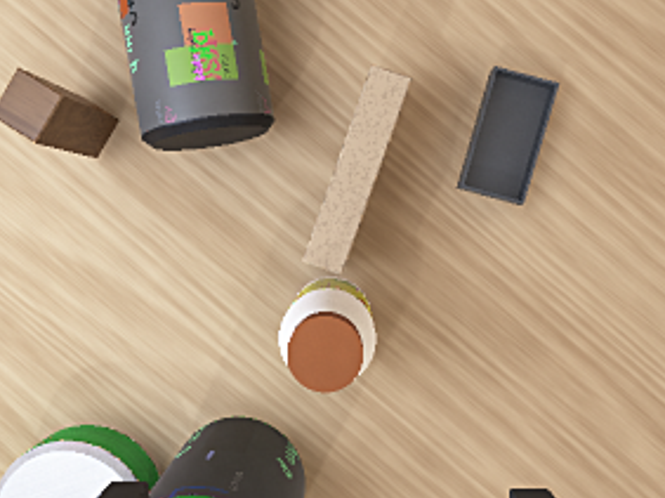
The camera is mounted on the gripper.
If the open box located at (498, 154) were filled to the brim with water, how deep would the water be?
Approximately 1.0 cm.

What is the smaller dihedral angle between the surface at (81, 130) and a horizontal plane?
Approximately 90 deg.

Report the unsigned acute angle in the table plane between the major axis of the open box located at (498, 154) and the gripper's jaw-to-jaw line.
Approximately 75 deg.

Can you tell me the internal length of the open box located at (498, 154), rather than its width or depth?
Approximately 6.1 cm.

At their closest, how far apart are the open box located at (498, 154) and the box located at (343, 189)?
Approximately 4.1 cm.

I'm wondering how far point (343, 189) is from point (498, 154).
Approximately 10.3 cm.

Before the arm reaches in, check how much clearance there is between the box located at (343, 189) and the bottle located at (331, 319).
Approximately 0.6 cm.

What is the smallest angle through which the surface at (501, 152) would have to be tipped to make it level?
Approximately 0 deg.

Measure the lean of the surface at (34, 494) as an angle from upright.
Approximately 90 deg.

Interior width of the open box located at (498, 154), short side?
Approximately 3.1 cm.

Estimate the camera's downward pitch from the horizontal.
Approximately 87 deg.

